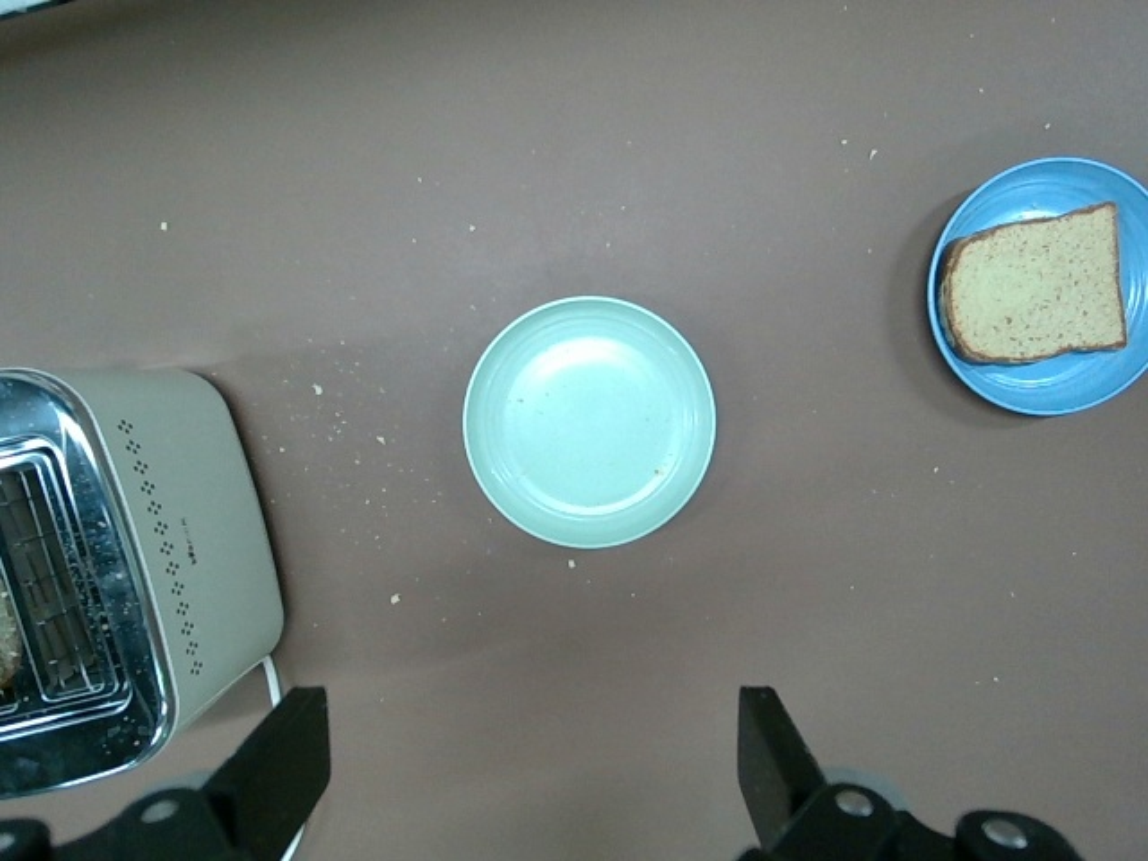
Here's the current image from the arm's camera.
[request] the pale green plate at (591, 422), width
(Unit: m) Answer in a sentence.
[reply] The pale green plate at (591, 422) has a width of 0.200 metres.
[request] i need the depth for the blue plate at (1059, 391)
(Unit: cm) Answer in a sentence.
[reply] From the lens, the blue plate at (1059, 391) is about 55.3 centimetres away.
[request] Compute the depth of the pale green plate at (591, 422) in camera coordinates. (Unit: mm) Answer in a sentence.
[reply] The distance from the camera to the pale green plate at (591, 422) is 559 millimetres.
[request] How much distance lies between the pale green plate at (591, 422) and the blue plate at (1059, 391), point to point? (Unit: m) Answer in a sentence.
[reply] The segment joining the pale green plate at (591, 422) and the blue plate at (1059, 391) has a length of 0.377 metres.
